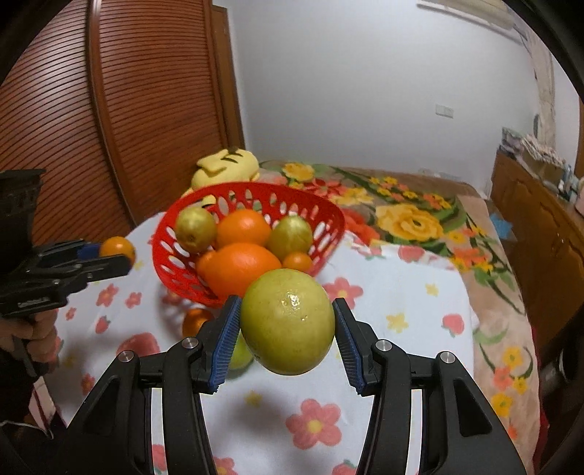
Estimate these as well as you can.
Q1. Using depth, how far is pixel (433, 345) from the green fruit near (288, 322)? A rough figure will do. Write numbers in words. Answer "not visible" if you can't see it.
A1. Two hundred twenty millimetres.

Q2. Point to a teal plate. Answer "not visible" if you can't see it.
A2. not visible

